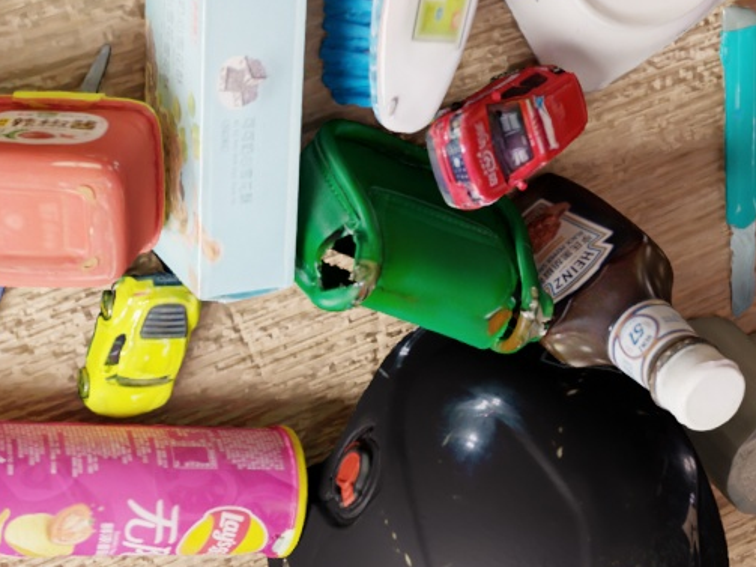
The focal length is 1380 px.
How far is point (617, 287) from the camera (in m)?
0.683
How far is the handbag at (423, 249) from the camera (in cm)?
69.1
